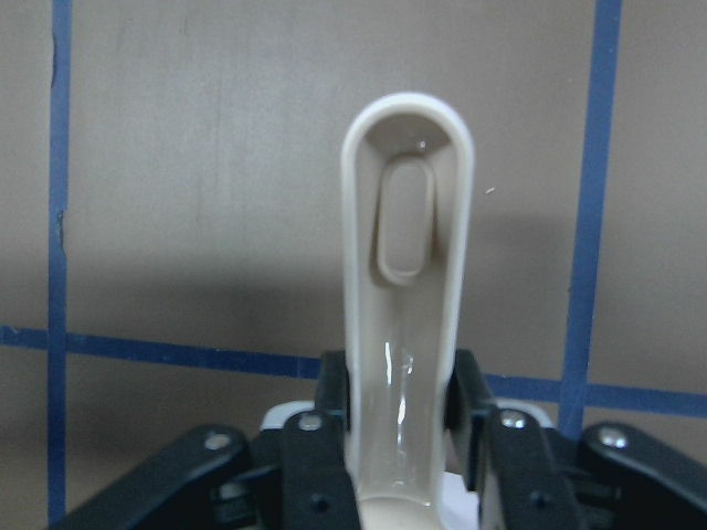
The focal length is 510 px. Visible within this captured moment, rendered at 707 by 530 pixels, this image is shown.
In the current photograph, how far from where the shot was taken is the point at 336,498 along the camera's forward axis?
3.20 inches

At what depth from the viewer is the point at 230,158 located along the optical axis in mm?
234

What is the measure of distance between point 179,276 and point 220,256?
2.2 centimetres

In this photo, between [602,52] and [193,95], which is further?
[193,95]

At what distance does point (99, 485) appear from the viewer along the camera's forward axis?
244 mm

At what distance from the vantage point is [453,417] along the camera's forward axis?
13.8cm

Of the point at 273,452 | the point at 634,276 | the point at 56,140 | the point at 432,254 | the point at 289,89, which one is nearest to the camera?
the point at 273,452

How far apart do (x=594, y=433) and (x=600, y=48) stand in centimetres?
16.8

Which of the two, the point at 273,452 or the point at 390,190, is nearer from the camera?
the point at 273,452

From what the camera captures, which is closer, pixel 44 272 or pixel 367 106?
pixel 367 106

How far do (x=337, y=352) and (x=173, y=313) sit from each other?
0.392 ft

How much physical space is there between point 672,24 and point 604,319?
12.1 cm

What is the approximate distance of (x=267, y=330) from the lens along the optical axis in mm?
231

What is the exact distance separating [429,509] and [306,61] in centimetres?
18.6

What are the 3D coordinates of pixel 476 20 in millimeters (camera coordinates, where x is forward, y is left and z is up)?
(215, -50, 103)

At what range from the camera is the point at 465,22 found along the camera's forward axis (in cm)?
21.6

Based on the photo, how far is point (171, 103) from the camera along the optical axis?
23.9 cm

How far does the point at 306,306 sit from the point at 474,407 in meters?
0.120

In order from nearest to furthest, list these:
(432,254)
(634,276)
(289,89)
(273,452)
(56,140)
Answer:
(273,452) → (432,254) → (634,276) → (289,89) → (56,140)

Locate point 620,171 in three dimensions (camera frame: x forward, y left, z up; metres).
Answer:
(0.207, -0.106, 0.037)

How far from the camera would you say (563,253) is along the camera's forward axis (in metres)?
0.210

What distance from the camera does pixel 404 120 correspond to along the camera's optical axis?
0.152 m

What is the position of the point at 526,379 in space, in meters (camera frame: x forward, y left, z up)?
(0.213, -0.070, -0.048)
